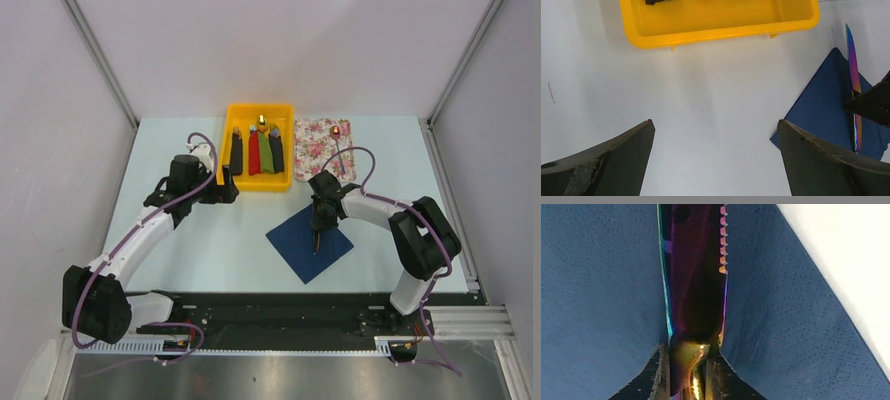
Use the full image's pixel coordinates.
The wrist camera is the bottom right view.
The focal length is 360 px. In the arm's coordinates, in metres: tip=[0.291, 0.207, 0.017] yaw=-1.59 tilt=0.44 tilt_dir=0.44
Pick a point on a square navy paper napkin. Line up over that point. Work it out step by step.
Square navy paper napkin: pixel (549, 320)
Spot straight below the gripper: (690, 354)
Offset right in the image ≈ -0.062 m
Offset up in the image ≈ 0.009 m
Image right, in the arm's axes = (cos(yaw), sin(yaw)) = (cos(-1.59), sin(-1.59)) = (-0.019, -1.000)
Image up, in the arm's axes = (-sin(yaw), cos(yaw)) = (1.000, -0.019)
Move = offset right × image right + offset up × image up = -0.062 × (-0.019, -1.000) + 0.009 × (1.000, -0.019) = (0.010, 0.062) m
Goal = tip + move = (0.291, 0.207) + (0.010, 0.062) = (0.301, 0.269) m
Distance to move = √(0.010² + 0.062²) = 0.063 m
Lined up before moving (within 0.02 m)? 0.063 ≥ 0.02, so no
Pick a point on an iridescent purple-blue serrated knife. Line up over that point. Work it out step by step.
Iridescent purple-blue serrated knife: pixel (693, 227)
Spot straight below the gripper: (690, 354)
Offset right in the image ≈ 0.006 m
Offset up in the image ≈ 0.056 m
Image right, in the arm's axes = (cos(yaw), sin(yaw)) = (cos(-1.59), sin(-1.59)) = (-0.019, -1.000)
Image up, in the arm's axes = (-sin(yaw), cos(yaw)) = (1.000, -0.019)
Move = offset right × image right + offset up × image up = 0.006 × (-0.019, -1.000) + 0.056 × (1.000, -0.019) = (0.056, -0.007) m
Goal = tip + move = (0.291, 0.207) + (0.056, -0.007) = (0.347, 0.200) m
Distance to move = √(0.056² + (-0.007)²) = 0.056 m
Lined up before moving (within 0.02 m)? 0.056 ≥ 0.02, so no
